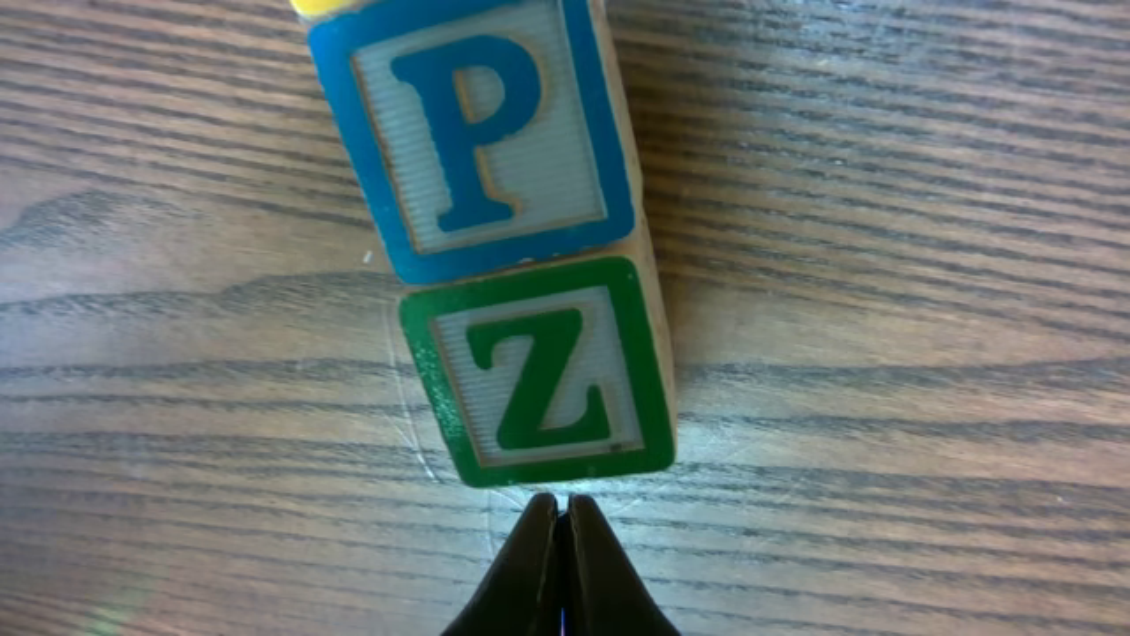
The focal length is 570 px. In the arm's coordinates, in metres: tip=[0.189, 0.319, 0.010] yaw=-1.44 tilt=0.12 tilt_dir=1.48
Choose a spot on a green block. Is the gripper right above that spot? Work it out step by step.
Green block: pixel (532, 341)
Going straight down, the gripper lands at: (570, 456)
Gap right in the image: about -0.002 m
Gap up in the image: about 0.038 m
Image right, in the arm's axes = (cos(yaw), sin(yaw)) = (cos(-1.44), sin(-1.44)) = (0.130, -0.991)
Image up, in the arm's axes = (-sin(yaw), cos(yaw)) = (0.991, 0.130)
Move = gap right * image right + gap up * image up = -0.002 * (0.130, -0.991) + 0.038 * (0.991, 0.130) = (0.037, 0.007) m
Target = tip + move = (0.189, 0.319) + (0.037, 0.007) = (0.226, 0.326) m
Length of the move = sqrt(0.037^2 + 0.007^2) = 0.038 m
Lined up (within 0.02 m)? 0.038 >= 0.02, so no
